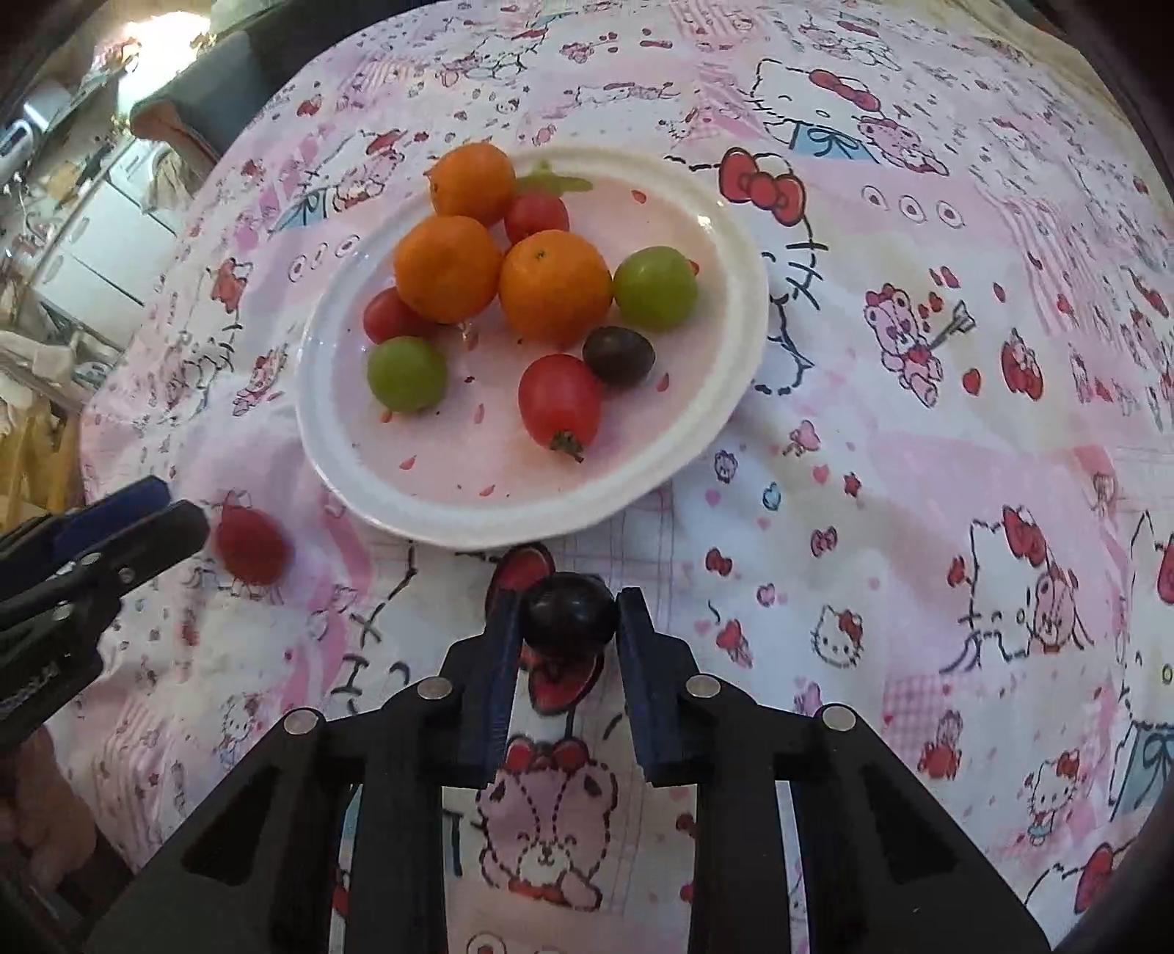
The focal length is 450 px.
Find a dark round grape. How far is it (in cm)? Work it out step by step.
Pixel: (617, 356)
Edge pixels: (593, 329), (643, 379)
Apparent span = sqrt((643 - 593)^2 + (379 - 329)^2) = 71 px
Physical span ≈ 2.5 cm
Distance = focal length * physical span / apparent span = 450 * 2.5 / 71 = 15.8 cm
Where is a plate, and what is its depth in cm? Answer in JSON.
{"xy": [458, 475], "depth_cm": 16.4}
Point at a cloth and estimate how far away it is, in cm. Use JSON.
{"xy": [923, 528], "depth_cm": 10.7}
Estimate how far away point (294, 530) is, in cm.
17.4
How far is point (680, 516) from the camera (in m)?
0.141
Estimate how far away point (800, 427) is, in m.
0.129
